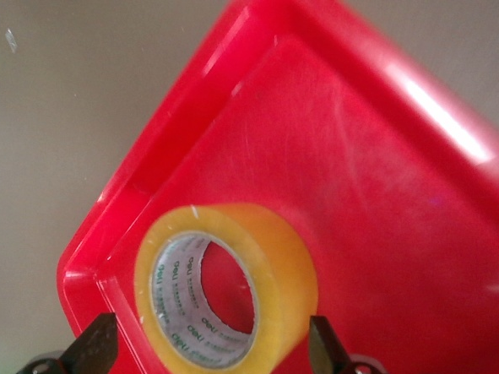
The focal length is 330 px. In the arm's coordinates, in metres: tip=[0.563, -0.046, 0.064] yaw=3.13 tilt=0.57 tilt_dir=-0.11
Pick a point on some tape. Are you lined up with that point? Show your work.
Tape: pixel (290, 279)
Spot straight below the gripper: (273, 287)
Gap right in the picture: about 0.027 m
Gap up in the picture: about 0.018 m
Picture right, in the arm's axes = (cos(yaw), sin(yaw)) = (cos(3.13), sin(3.13)) = (-1.000, 0.012)
Picture up, in the arm's axes = (-sin(yaw), cos(yaw)) = (-0.012, -1.000)
Move = gap right * picture right + gap up * picture up = 0.027 * (-1.000, 0.012) + 0.018 * (-0.012, -1.000) = (-0.027, -0.018) m
New position = tip + move = (0.563, -0.046) + (-0.027, -0.018) = (0.536, -0.064) m
Length of the move = sqrt((-0.027)^2 + (-0.018)^2) = 0.032 m
Lined up (within 0.02 m)? 0.032 >= 0.02, so no
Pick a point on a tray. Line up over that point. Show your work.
Tray: pixel (371, 169)
Spot straight below the gripper: (273, 287)
Gap right in the picture: about 0.061 m
Gap up in the picture: about 0.077 m
Picture right, in the arm's axes = (cos(yaw), sin(yaw)) = (cos(3.13), sin(3.13)) = (-1.000, 0.012)
Picture up, in the arm's axes = (-sin(yaw), cos(yaw)) = (-0.012, -1.000)
Move = gap right * picture right + gap up * picture up = 0.061 * (-1.000, 0.012) + 0.077 * (-0.012, -1.000) = (-0.062, -0.076) m
New position = tip + move = (0.563, -0.046) + (-0.062, -0.076) = (0.501, -0.122) m
Length of the move = sqrt((-0.062)^2 + (-0.076)^2) = 0.098 m
Lined up to begin with (within 0.02 m)? 0.098 >= 0.02, so no
